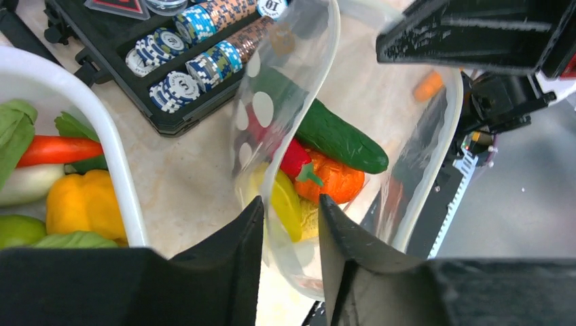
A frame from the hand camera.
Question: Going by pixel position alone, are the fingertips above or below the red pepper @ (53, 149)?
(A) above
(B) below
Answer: B

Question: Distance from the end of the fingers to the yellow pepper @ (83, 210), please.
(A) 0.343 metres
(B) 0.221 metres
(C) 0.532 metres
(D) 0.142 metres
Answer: B

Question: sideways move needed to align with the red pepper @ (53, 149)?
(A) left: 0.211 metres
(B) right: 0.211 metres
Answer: A

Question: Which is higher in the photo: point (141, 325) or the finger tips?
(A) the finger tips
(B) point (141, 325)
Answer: A

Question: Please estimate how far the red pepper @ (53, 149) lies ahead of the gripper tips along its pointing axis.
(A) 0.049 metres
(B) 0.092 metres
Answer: B

